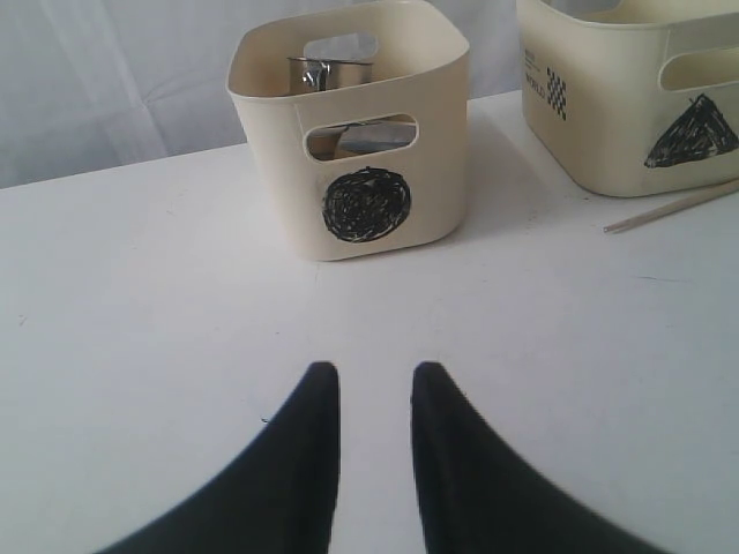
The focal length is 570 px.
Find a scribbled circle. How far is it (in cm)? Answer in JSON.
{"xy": [367, 201], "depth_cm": 43.3}
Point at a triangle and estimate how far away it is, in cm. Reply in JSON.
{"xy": [701, 135], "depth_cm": 44.5}
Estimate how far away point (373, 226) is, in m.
0.45
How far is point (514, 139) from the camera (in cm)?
62.1
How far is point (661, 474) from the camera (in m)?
0.28
